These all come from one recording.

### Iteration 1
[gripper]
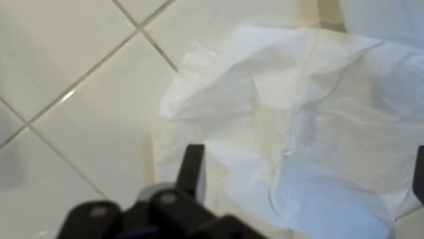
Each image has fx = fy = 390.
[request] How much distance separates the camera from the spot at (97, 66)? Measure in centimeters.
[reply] Around 26.5 centimetres.
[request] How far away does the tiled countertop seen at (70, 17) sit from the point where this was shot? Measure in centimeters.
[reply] Around 25.3 centimetres.

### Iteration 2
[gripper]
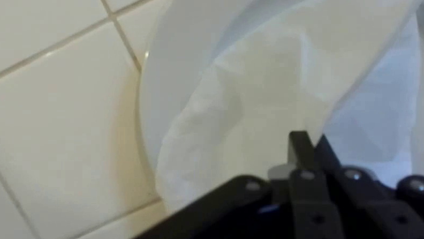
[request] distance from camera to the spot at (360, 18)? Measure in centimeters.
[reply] Around 16.1 centimetres.
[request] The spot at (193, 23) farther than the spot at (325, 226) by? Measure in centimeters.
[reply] Around 12.1 centimetres.
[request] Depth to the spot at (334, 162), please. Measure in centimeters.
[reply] Around 13.8 centimetres.
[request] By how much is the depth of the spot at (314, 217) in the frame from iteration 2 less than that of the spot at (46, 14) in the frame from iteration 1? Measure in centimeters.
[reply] 15.7 centimetres.

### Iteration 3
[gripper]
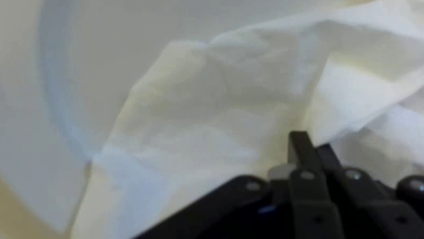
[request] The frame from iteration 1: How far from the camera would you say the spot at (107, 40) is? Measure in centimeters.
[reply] Around 25.7 centimetres.
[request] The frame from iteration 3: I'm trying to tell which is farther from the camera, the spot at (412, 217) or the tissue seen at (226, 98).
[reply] The tissue seen at (226, 98).

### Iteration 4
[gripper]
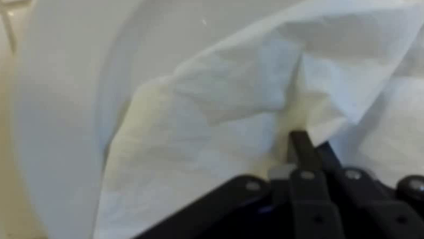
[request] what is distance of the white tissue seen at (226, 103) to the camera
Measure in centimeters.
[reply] Around 17.4 centimetres.
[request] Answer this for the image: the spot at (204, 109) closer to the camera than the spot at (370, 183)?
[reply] No.
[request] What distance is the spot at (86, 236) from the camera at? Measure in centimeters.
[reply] Around 19.0 centimetres.
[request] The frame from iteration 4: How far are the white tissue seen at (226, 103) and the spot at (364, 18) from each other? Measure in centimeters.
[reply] Around 6.8 centimetres.
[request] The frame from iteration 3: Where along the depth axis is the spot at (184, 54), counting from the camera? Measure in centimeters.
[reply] Around 17.4 centimetres.
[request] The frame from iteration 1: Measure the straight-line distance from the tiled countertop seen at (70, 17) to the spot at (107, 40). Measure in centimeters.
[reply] Around 2.6 centimetres.
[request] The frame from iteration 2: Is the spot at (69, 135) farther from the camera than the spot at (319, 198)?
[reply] Yes.
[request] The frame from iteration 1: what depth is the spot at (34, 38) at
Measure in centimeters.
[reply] Around 26.1 centimetres.
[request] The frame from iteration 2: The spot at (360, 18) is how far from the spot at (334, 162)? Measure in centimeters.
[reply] Around 6.6 centimetres.
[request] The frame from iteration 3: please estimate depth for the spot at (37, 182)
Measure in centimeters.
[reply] Around 18.7 centimetres.
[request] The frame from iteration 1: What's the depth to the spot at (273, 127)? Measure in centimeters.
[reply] Around 26.8 centimetres.
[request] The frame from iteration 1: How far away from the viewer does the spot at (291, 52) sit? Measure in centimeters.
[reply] Around 24.4 centimetres.
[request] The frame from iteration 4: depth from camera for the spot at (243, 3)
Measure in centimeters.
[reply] Around 17.1 centimetres.
